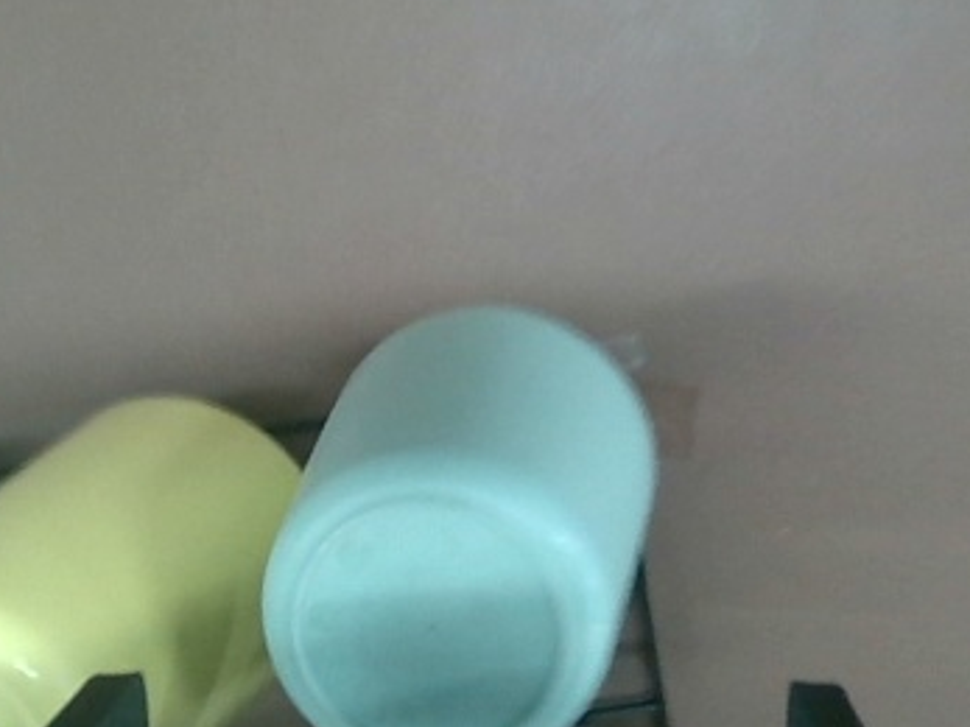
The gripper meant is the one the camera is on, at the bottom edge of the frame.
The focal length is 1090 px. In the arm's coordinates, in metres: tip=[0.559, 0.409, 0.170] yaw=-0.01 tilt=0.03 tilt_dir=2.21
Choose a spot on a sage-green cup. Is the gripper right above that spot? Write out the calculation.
Sage-green cup: at (457, 538)
Going straight down, the gripper lands at: (483, 671)
Error right in the picture ~ -0.004 m
Error up in the picture ~ 0.022 m
Picture right, in the arm's axes = (cos(yaw), sin(yaw)) = (cos(-0.01), sin(-0.01)) = (1.000, -0.010)
Picture up, in the arm's axes = (-sin(yaw), cos(yaw)) = (0.010, 1.000)
Move = error right * picture right + error up * picture up = -0.004 * (1.000, -0.010) + 0.022 * (0.010, 1.000) = (-0.004, 0.022) m
Goal = tip + move = (0.559, 0.409) + (-0.004, 0.022) = (0.555, 0.431) m
Distance to move = sqrt((-0.004)**2 + 0.022**2) = 0.022 m
Lined up (within 0.02 m)? 0.022 >= 0.02, so no
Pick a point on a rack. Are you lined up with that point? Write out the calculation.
Rack: at (644, 650)
Going straight down, the gripper lands at: (483, 671)
Error right in the picture ~ 0.039 m
Error up in the picture ~ -0.065 m
Picture right, in the arm's axes = (cos(yaw), sin(yaw)) = (cos(-0.01), sin(-0.01)) = (1.000, -0.010)
Picture up, in the arm's axes = (-sin(yaw), cos(yaw)) = (0.010, 1.000)
Move = error right * picture right + error up * picture up = 0.039 * (1.000, -0.010) + (-0.065) * (0.010, 1.000) = (0.038, -0.065) m
Goal = tip + move = (0.559, 0.409) + (0.038, -0.065) = (0.597, 0.344) m
Distance to move = sqrt(0.038**2 + (-0.065)**2) = 0.075 m
Lined up (within 0.02 m)? 0.075 >= 0.02, so no
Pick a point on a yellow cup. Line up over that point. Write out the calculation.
Yellow cup: at (43, 605)
Going straight down, the gripper lands at: (483, 671)
Error right in the picture ~ -0.077 m
Error up in the picture ~ 0.008 m
Picture right, in the arm's axes = (cos(yaw), sin(yaw)) = (cos(-0.01), sin(-0.01)) = (1.000, -0.010)
Picture up, in the arm's axes = (-sin(yaw), cos(yaw)) = (0.010, 1.000)
Move = error right * picture right + error up * picture up = -0.077 * (1.000, -0.010) + 0.008 * (0.010, 1.000) = (-0.077, 0.009) m
Goal = tip + move = (0.559, 0.409) + (-0.077, 0.009) = (0.482, 0.418) m
Distance to move = sqrt((-0.077)**2 + 0.009**2) = 0.078 m
Lined up before moving (within 0.02 m)? 0.078 >= 0.02, so no
